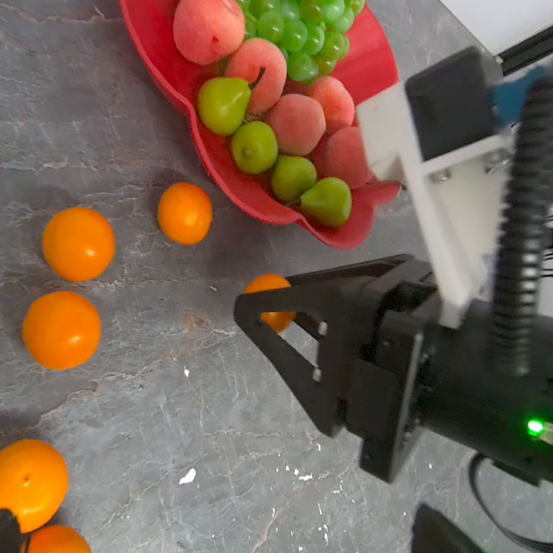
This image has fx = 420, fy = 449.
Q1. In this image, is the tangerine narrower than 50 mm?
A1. yep

